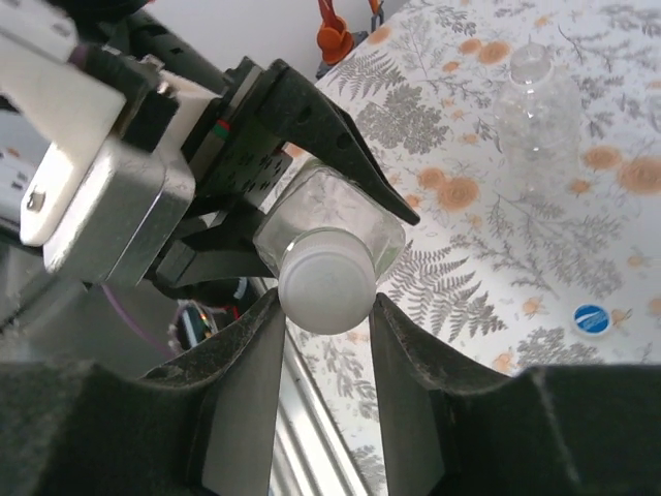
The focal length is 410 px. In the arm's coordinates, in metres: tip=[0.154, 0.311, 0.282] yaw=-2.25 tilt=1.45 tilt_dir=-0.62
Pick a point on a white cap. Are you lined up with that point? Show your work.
White cap: at (328, 280)
Going straight down, the gripper lands at: (327, 298)
Offset right in the image ≈ 0.008 m
Offset up in the image ≈ 0.000 m
Image right, in the arm's axes = (cos(yaw), sin(yaw)) = (cos(-2.25), sin(-2.25)) = (-0.628, -0.778)
Image up, in the arm's axes = (-sin(yaw), cos(yaw)) = (0.778, -0.628)
Move = offset right * image right + offset up * image up = 0.008 * (-0.628, -0.778) + 0.000 * (0.778, -0.628) = (-0.005, -0.006) m
Goal = tip + move = (0.154, 0.311) + (-0.005, -0.006) = (0.149, 0.305) m
Distance to move = sqrt((-0.005)^2 + (-0.006)^2) = 0.008 m
Lined up (within 0.02 m)? 0.008 < 0.02, so yes
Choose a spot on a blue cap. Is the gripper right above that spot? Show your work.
Blue cap: at (591, 318)
Going straight down, the gripper lands at: (327, 298)
Offset right in the image ≈ 0.106 m
Offset up in the image ≈ 0.064 m, after correcting for the viewing angle (in raw pixels, the point is below the landing spot)
Image right, in the arm's axes = (cos(yaw), sin(yaw)) = (cos(-2.25), sin(-2.25)) = (-0.628, -0.778)
Image up, in the arm's axes = (-sin(yaw), cos(yaw)) = (0.778, -0.628)
Move = offset right * image right + offset up * image up = 0.106 * (-0.628, -0.778) + 0.064 * (0.778, -0.628) = (-0.017, -0.123) m
Goal = tip + move = (0.154, 0.311) + (-0.017, -0.123) = (0.137, 0.188) m
Distance to move = sqrt((-0.017)^2 + (-0.123)^2) = 0.124 m
Lined up (within 0.02 m)? 0.124 >= 0.02, so no
